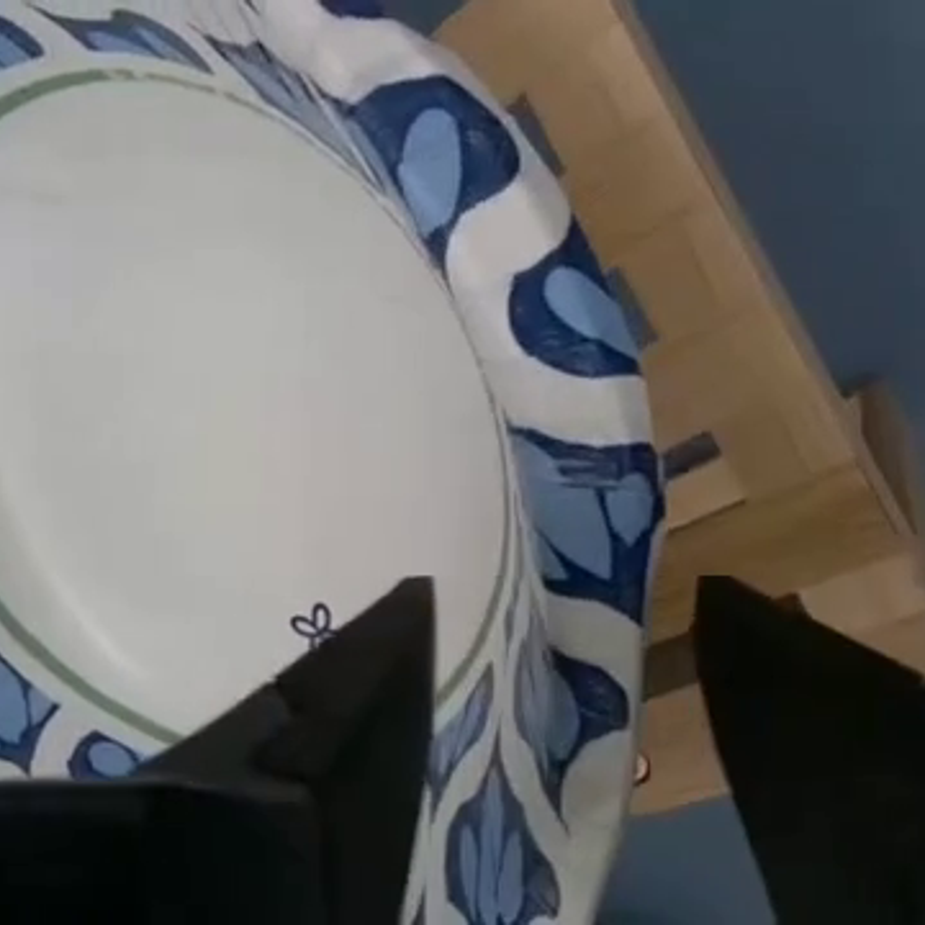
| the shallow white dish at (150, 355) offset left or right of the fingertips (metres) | 0.077 left |
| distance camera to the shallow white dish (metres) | 0.163 |
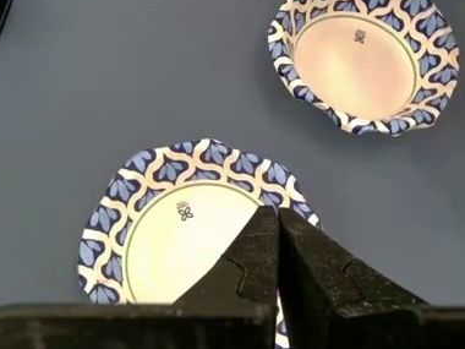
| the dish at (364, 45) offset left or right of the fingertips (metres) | 0.111 right |
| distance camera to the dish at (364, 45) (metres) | 0.393 |
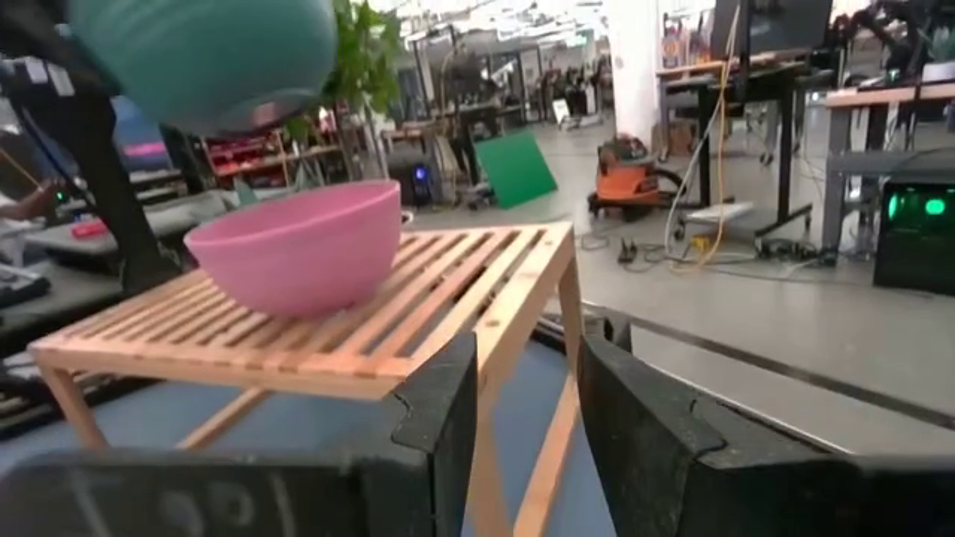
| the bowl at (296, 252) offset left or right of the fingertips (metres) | 0.130 left |
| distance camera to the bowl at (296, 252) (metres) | 0.304 |
